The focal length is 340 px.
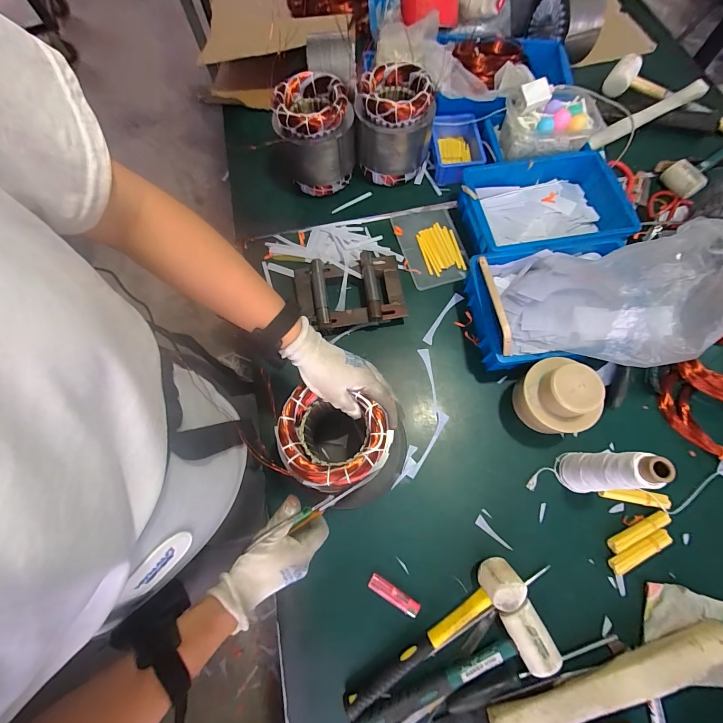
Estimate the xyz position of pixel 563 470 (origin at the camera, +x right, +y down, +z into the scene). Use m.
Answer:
(0.326, 0.176, 0.550)

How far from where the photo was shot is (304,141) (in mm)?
630

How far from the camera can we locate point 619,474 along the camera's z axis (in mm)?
434

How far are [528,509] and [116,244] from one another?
635 mm

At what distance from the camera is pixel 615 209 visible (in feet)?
2.108

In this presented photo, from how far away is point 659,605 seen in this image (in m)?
0.482

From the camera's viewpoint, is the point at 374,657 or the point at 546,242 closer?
the point at 374,657

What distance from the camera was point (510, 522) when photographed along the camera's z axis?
0.533m

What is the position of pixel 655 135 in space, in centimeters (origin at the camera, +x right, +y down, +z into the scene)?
(68.3, -52.4, 79.3)

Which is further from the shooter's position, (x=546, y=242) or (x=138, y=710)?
(x=546, y=242)

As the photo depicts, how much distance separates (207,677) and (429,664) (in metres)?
1.020

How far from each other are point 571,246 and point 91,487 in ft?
2.346

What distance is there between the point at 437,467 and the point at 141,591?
0.416m

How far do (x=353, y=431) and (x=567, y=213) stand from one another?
0.589m

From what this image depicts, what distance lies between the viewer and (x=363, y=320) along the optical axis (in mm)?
618

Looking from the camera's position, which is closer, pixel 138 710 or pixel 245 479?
pixel 138 710

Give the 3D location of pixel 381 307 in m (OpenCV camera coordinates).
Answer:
(0.037, -0.097, 0.621)

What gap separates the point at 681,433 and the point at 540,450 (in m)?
0.253

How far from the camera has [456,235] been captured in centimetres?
71.0

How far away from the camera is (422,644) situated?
0.461 meters

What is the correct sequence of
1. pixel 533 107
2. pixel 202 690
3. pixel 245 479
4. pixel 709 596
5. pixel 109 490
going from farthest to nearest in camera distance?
pixel 202 690 → pixel 533 107 → pixel 709 596 → pixel 245 479 → pixel 109 490

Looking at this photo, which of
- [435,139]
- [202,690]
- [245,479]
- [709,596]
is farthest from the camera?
[202,690]

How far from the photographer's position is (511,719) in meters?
0.425
